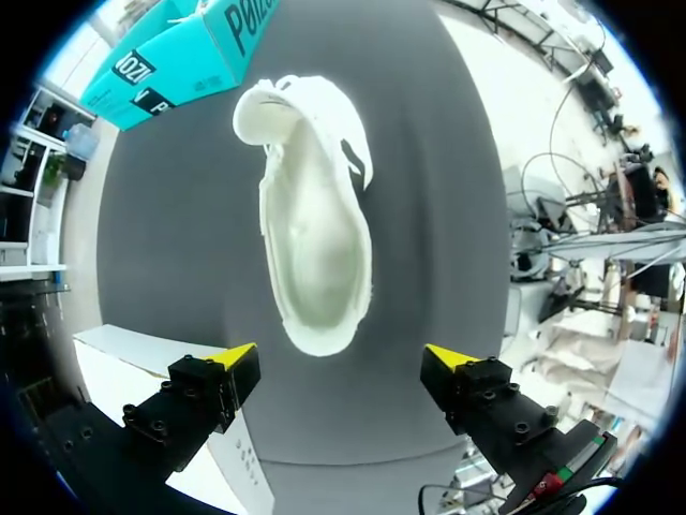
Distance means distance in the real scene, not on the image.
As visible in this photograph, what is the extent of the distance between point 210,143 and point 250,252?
0.169 m

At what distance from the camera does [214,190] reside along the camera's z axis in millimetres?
240

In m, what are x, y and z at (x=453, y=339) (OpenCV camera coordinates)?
(0.145, 0.101, 0.260)

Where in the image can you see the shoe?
(314, 237)

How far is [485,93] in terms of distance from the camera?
1.073 m

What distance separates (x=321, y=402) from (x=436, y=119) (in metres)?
0.416

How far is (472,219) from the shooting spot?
259 mm

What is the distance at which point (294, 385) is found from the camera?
0.817ft

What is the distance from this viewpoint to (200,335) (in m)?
0.241

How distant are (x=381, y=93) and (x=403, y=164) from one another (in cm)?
11.8

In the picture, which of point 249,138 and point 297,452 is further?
point 297,452

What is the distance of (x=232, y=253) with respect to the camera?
9.56 inches

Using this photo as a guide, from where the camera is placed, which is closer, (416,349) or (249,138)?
(249,138)

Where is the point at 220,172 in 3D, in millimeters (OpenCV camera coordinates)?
(-156, -115, 240)

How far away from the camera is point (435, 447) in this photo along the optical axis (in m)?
0.265

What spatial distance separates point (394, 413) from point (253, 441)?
0.220m

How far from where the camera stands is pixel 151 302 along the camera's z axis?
236mm
